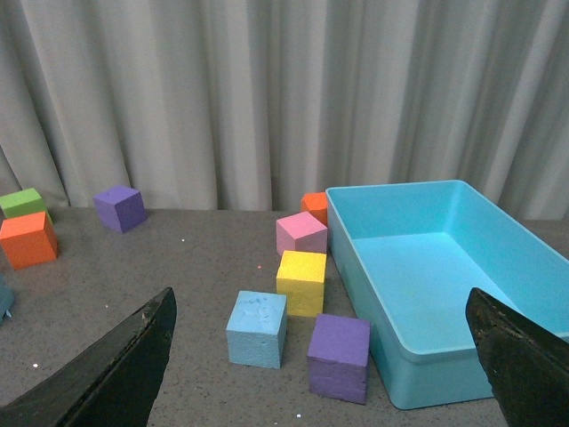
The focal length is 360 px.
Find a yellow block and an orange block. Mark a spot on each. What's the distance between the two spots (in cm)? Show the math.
Yellow block: pixel (303, 269), depth ≈ 44.9 cm
Orange block: pixel (28, 240), depth ≈ 54.3 cm
Gap across the image ≈ 42.1 cm
Depth gap = 54.3 - 44.9 = 9.4 cm
Total distance = sqrt(gap across the image^2 + depth gap^2) = sqrt(42.1^2 + 9.4^2) = 43.1 cm
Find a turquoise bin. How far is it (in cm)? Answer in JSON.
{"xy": [413, 245], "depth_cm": 60.9}
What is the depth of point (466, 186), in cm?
58.2
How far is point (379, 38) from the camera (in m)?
0.595
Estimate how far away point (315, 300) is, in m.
0.446
